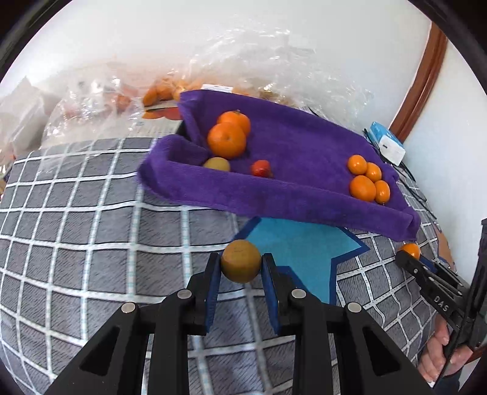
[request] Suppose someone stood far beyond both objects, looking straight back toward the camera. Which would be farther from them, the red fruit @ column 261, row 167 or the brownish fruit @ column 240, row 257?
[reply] the brownish fruit
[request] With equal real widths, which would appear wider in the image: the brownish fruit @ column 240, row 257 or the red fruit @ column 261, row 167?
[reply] the brownish fruit
